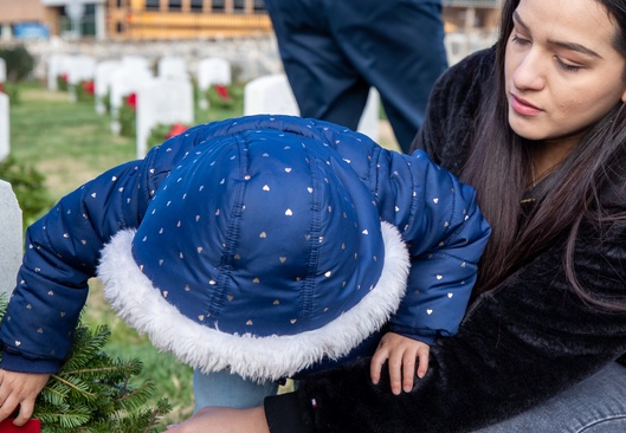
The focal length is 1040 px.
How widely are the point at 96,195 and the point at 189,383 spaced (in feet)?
5.81

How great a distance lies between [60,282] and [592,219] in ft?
3.19

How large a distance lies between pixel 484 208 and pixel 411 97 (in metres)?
1.95

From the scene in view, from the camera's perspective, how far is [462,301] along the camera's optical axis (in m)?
1.90

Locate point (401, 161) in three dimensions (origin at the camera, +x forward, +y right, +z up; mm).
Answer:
(1876, 157, 98)

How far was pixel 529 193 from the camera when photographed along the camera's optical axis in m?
2.07

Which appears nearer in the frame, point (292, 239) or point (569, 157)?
point (292, 239)

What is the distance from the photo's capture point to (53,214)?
182 centimetres

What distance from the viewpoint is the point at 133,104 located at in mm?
11410

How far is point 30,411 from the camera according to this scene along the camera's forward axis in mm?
1863

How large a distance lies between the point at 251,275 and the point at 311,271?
3.6 inches

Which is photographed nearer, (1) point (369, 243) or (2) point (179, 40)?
(1) point (369, 243)

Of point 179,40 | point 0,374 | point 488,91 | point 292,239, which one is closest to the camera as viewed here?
point 292,239

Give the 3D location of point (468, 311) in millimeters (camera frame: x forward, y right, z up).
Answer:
(1942, 284, -176)

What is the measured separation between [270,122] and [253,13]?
3308 cm

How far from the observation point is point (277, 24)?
164 inches

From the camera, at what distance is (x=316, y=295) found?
5.28ft

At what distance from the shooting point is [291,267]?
1565 millimetres

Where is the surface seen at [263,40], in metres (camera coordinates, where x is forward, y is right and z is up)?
(21.70, -1.04, 3.66)

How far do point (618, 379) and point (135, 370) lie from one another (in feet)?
3.12

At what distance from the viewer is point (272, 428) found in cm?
187

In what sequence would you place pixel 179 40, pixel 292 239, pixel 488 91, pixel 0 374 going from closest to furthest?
1. pixel 292 239
2. pixel 0 374
3. pixel 488 91
4. pixel 179 40
